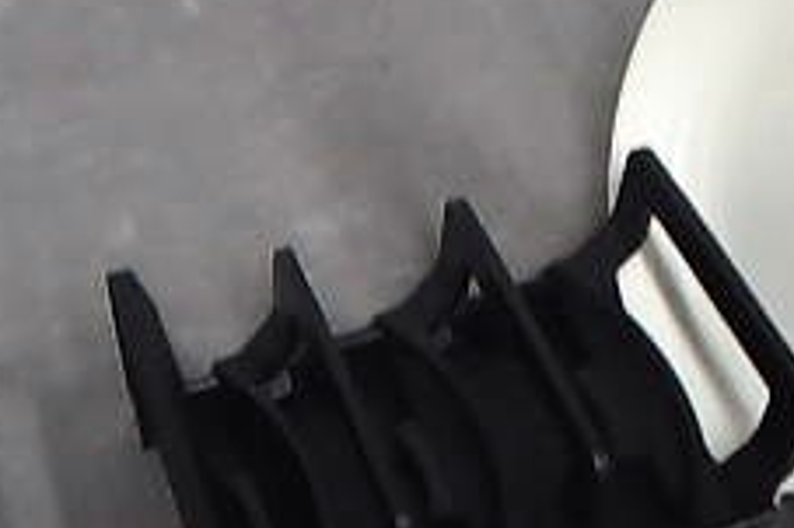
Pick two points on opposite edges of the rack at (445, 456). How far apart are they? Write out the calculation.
Actual size ≈ 17.7 cm
Edges: (175, 509), (776, 333)
Size in the image = √((776 - 175)² + (509 - 333)²) = 626 px
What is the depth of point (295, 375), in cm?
51.0
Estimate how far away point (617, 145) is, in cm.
53.5
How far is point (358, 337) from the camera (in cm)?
52.9
